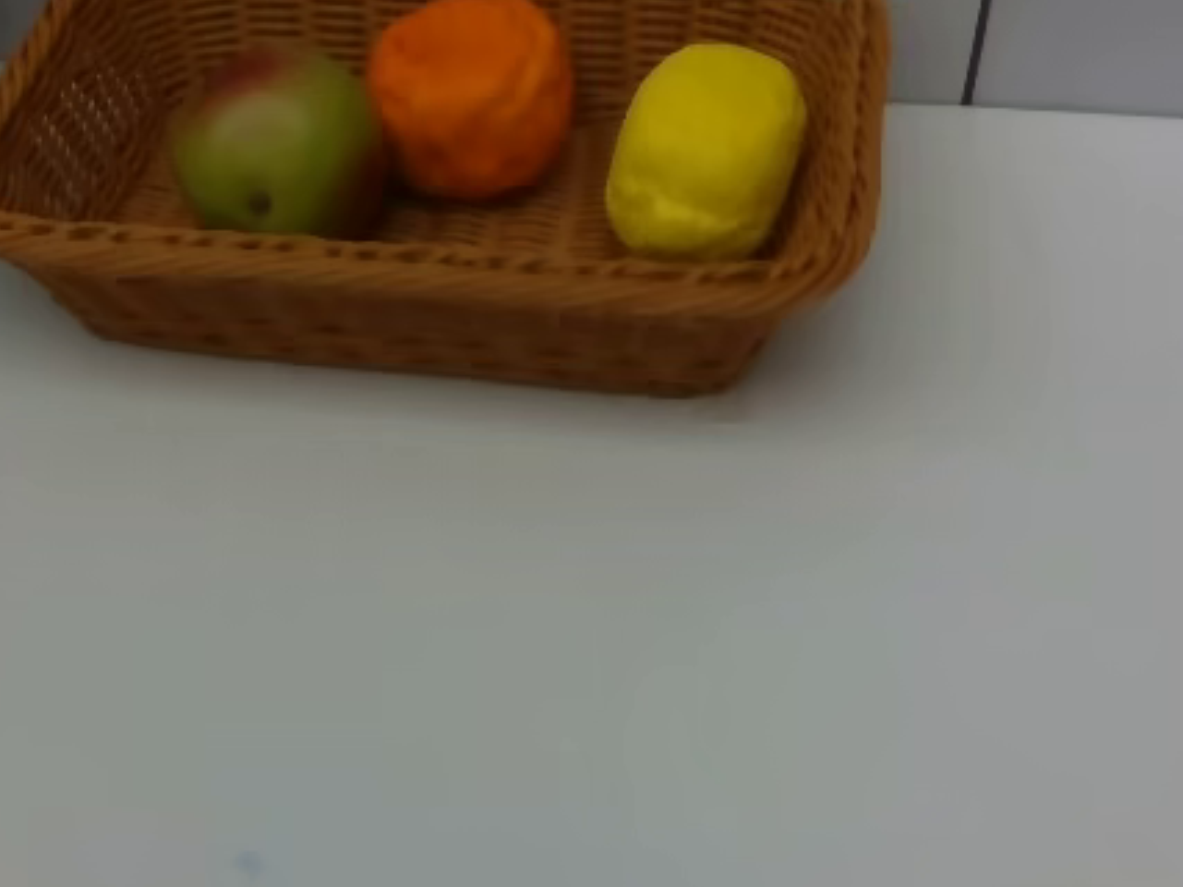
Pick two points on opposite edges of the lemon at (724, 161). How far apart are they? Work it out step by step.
True span ≈ 5.6 cm
Endpoints: (622, 127), (787, 182)
Span in the image = √((787 − 622)² + (182 − 127)²) = 174 px
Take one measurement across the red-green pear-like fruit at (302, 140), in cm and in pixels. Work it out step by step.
True span ≈ 7.1 cm
Endpoints: (172, 134), (383, 145)
Span in the image = √((383 − 172)² + (145 − 134)²) = 211 px
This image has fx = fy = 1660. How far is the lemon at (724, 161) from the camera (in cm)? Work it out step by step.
Depth = focal length × true span ÷ span in the image = 1660 × 5.6 ÷ 174 = 53.4 cm
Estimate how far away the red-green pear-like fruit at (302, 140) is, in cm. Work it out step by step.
Depth = focal length × true span ÷ span in the image = 1660 × 7.1 ÷ 211 = 55.9 cm
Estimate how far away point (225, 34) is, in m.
0.65
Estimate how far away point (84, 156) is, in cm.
61.2
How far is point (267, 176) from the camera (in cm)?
54.9
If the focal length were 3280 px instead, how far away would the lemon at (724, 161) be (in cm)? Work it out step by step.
Depth = focal length × true span ÷ span in the image = 3280 × 5.6 ÷ 174 = 105.6 cm
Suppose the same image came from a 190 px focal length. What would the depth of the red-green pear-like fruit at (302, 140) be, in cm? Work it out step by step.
Depth = focal length × true span ÷ span in the image = 190 × 7.1 ÷ 211 = 6.4 cm
